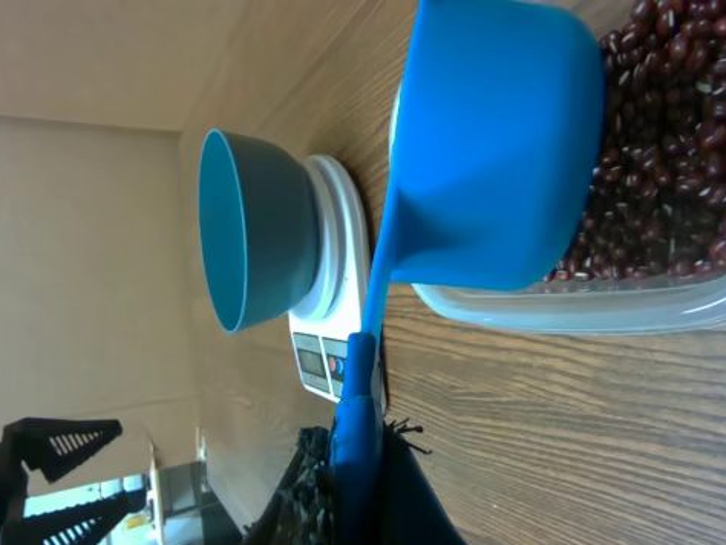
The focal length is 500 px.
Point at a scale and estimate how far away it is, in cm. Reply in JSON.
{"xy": [323, 316], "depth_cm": 41.6}
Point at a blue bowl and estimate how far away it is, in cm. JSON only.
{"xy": [256, 207], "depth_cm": 33.9}
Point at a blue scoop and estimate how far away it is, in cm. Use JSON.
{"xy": [498, 135], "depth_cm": 12.2}
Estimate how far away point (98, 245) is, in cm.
105.5
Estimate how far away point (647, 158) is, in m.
0.170
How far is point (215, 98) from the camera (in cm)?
81.9
